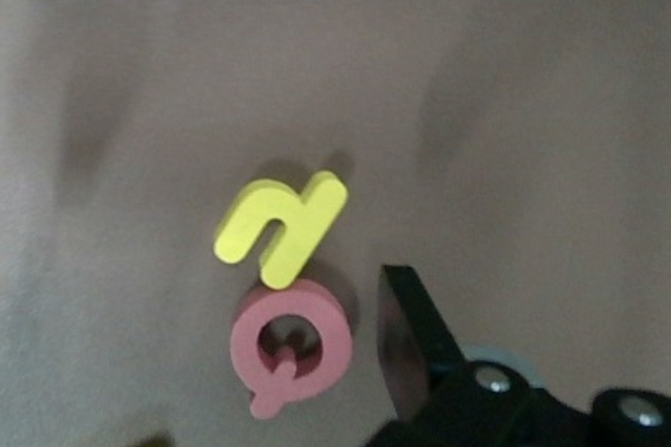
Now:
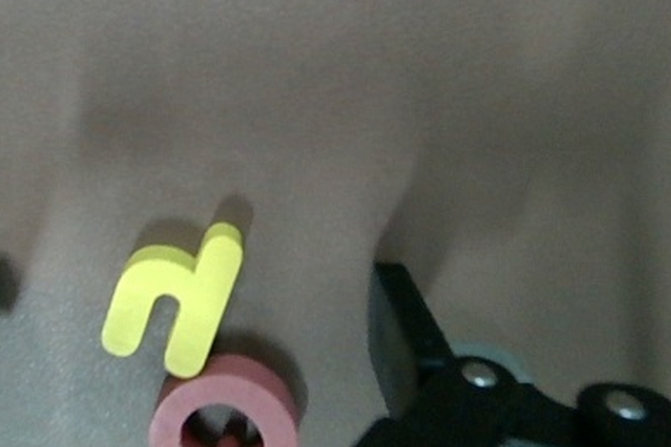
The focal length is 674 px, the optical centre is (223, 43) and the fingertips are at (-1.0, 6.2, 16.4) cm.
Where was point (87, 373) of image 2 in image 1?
[187, 276]
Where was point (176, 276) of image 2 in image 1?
[288, 205]
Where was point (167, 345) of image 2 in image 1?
[267, 260]
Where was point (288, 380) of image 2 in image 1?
[348, 307]
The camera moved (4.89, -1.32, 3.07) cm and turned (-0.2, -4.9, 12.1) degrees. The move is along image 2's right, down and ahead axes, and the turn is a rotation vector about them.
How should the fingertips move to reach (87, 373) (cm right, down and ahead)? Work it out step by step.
In image 1: (187, 276)
Lens distortion: small
Without the rotation = (187, 276) rotated by (0.2, 4.9, -12.1) degrees = (294, 270)
Shift in x = 294 - 87 = 207 px
Pixels from centre = 294 - 223 = 71 px
Depth = (focal length * move right - pixels from centre * move ahead) / shift = (674 * 4.89 - 71 * 3.07) / 207 = (3295.86 - 217.97) / 207 = 3077.89 / 207 = 14.9 cm
Right of the camera = (x - centre x) * depth / focal length = (87 - 223) * 14.9 / 674 = -3.0 cm
Down from the camera = (y - centre y) * depth / focal length = (373 - 43) * 14.9 / 674 = 7.3 cm
Offset = (right, down, depth) - fingertips = (-3.0, 7.3, 14.9) - (-1.0, 6.2, 16.4) = (-2.0, 1.1, -1.5) cm
Between the fingers? maybe
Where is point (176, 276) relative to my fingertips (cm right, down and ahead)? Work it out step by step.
In image 1: (288, 205)
Lens distortion: small
Without the rotation = (288, 205) rotated by (0.2, 4.9, -12.1) degrees = (379, 181)
Shift in x = 379 - 176 = 203 px
Pixels from centre = 379 - 223 = 156 px
Depth = (focal length * move right - pixels from centre * move ahead) / shift = (674 * 4.89 - 156 * 3.07) / 203 = (3295.86 - 478.92) / 203 = 2816.94 / 203 = 13.9 cm
Right of the camera = (x - centre x) * depth / focal length = (176 - 223) * 13.9 / 674 = -1.0 cm
Down from the camera = (y - centre y) * depth / focal length = (276 - 43) * 13.9 / 674 = 4.8 cm
Offset = (right, down, depth) - fingertips = (-1.0, 4.8, 13.9) - (-1.0, 6.2, 16.4) = (0.0, -1.4, -2.5) cm
Between the fingers? maybe
